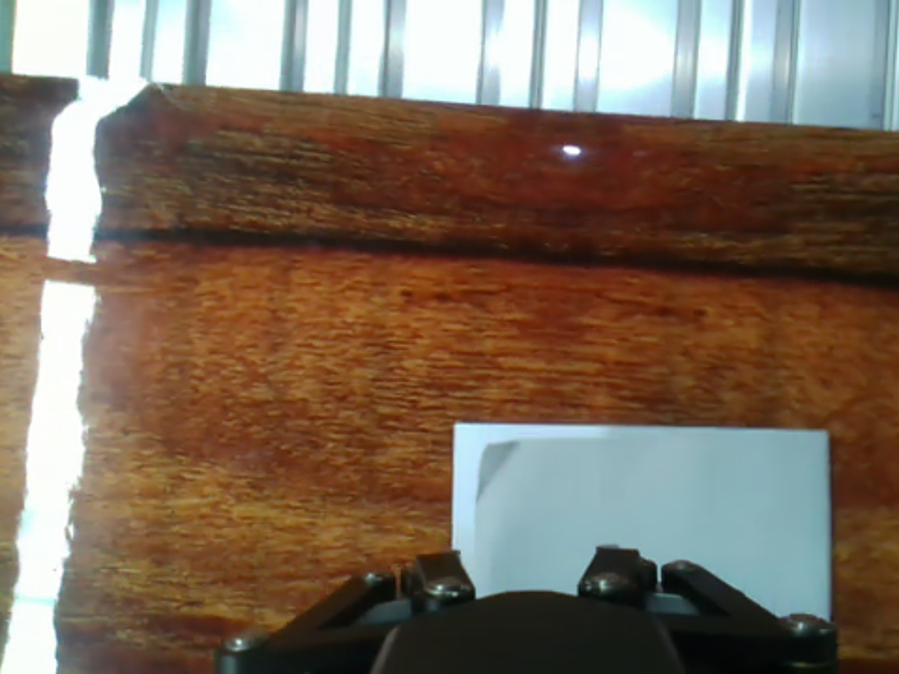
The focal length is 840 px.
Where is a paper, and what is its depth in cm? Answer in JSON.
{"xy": [708, 497], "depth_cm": 34.0}
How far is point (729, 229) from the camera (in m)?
0.343
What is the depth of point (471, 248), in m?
0.343
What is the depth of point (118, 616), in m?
0.340
